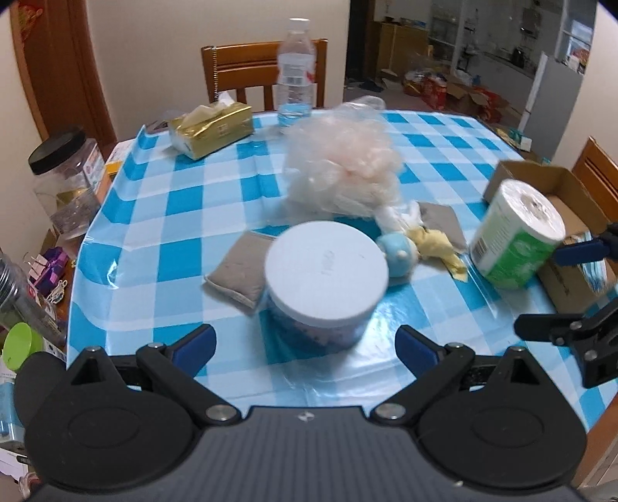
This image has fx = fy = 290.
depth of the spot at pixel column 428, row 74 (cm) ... 280.4
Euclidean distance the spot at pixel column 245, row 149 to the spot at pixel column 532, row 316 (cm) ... 46.9
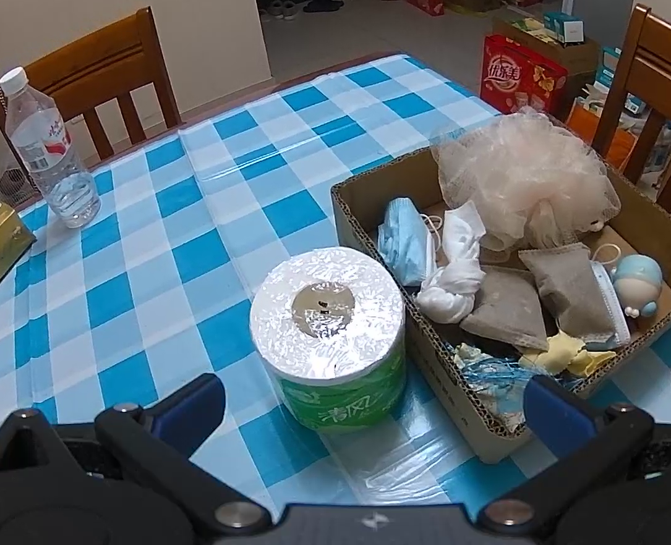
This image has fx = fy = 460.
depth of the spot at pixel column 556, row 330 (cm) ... 34.1
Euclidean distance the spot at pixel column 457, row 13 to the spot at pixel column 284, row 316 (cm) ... 319.8
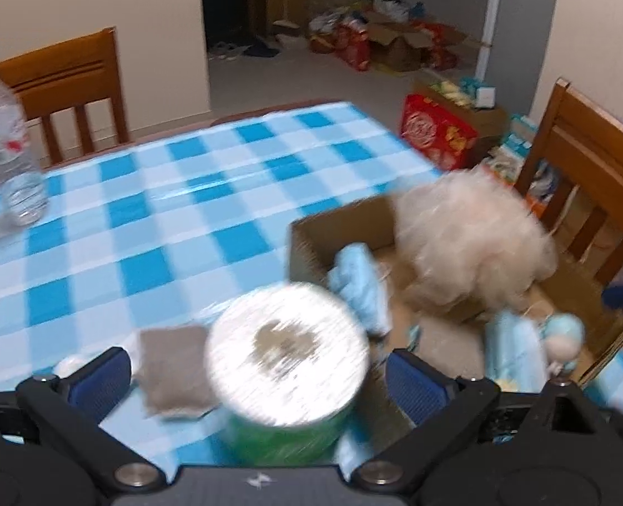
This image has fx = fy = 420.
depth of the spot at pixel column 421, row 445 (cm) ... 7.0
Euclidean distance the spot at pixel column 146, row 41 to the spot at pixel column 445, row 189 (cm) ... 192.1
